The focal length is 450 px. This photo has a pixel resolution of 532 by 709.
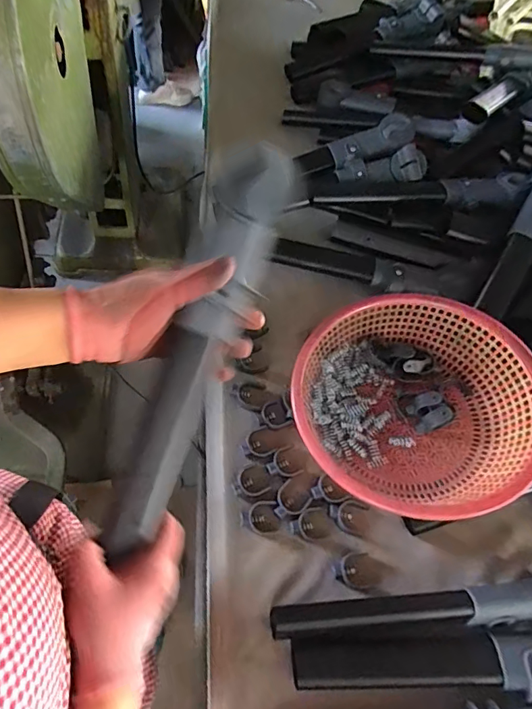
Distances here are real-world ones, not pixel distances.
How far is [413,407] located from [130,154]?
3.897 ft

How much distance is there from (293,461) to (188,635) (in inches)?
32.47

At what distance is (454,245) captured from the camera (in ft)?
2.73

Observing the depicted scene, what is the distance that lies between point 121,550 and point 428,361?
1.710 feet

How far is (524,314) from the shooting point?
0.76m

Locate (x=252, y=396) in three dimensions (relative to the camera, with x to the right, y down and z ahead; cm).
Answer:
(-3.0, 6.2, 68.8)

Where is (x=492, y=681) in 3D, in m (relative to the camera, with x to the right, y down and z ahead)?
(0.245, 0.368, 0.564)

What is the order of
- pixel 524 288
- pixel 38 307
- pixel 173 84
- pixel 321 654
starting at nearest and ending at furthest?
pixel 38 307 < pixel 321 654 < pixel 524 288 < pixel 173 84

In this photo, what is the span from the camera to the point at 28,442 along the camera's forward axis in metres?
1.11

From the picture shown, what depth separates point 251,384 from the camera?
696 millimetres

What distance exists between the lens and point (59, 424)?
1244mm

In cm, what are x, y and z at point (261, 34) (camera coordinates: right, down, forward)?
(-2.9, -93.5, 130.5)

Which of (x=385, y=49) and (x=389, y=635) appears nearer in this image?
(x=389, y=635)

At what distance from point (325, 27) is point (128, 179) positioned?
27.84 inches

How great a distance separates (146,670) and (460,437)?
51.2 centimetres

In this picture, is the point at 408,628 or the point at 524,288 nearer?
the point at 408,628

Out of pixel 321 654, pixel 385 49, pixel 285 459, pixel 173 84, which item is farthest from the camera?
pixel 173 84

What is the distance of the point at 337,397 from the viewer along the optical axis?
69.6 cm

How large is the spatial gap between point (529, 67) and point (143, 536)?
115.2cm

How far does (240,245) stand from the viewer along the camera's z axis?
373mm

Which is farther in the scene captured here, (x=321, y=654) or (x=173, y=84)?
(x=173, y=84)

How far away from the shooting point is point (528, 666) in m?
0.57

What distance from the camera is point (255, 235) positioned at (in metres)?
0.38
